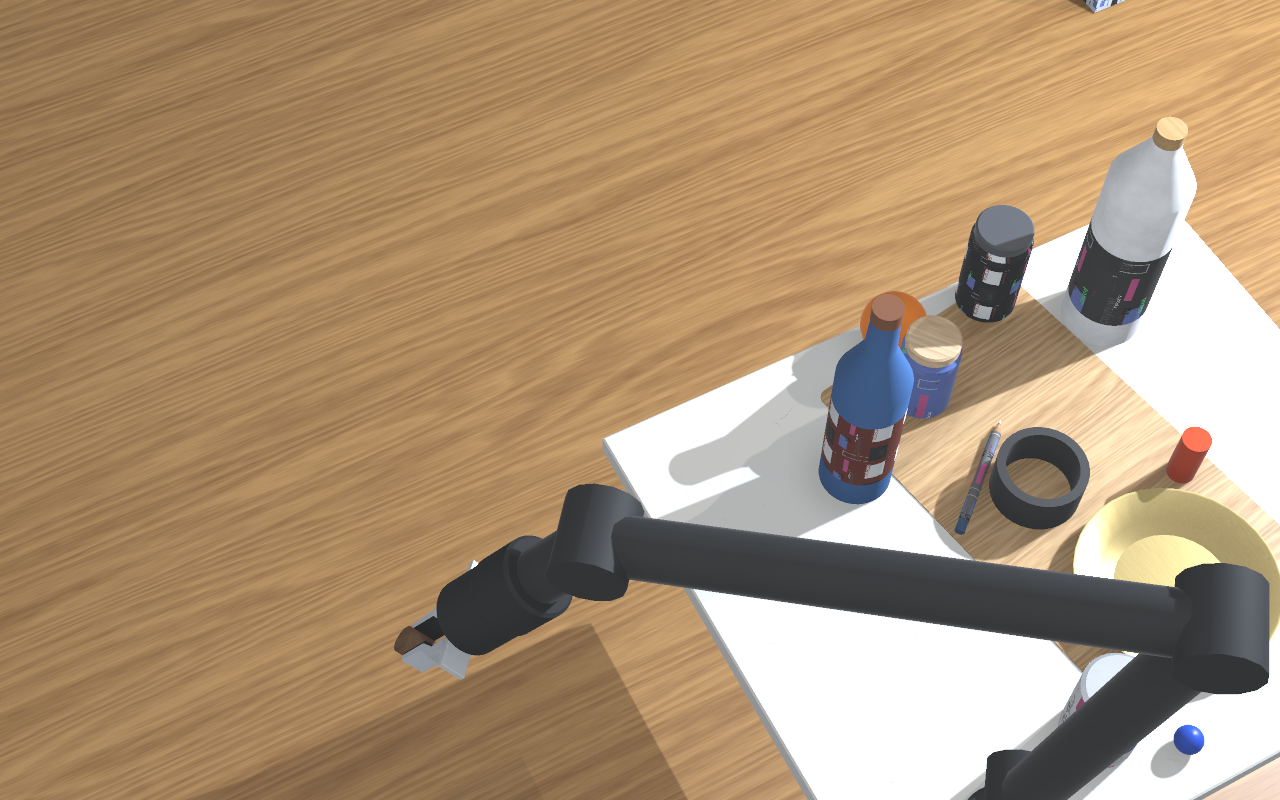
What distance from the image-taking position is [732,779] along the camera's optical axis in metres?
2.413

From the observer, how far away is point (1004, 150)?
3.024 m

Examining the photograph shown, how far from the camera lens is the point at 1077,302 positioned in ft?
6.158

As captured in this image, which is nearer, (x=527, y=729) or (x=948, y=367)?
(x=948, y=367)

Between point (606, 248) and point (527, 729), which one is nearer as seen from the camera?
point (527, 729)

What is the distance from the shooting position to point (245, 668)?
8.216ft

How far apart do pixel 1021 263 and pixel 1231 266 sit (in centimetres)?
120.9

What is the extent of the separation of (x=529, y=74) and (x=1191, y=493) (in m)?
1.693

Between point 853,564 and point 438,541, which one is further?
point 438,541

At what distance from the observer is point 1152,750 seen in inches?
65.21

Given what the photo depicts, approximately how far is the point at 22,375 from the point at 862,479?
1.597 meters

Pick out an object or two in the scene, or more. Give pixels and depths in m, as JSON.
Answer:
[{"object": "jar", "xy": [932, 363], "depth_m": 1.763}]

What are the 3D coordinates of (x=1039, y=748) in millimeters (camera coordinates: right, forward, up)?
(331, 1431, -289)

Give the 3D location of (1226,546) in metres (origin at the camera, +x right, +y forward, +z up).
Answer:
(0.599, 1.761, -0.150)

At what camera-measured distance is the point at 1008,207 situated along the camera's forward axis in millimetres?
1838

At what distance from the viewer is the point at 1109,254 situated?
1.783 metres

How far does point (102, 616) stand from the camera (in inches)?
100.36

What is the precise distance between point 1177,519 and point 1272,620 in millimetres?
139
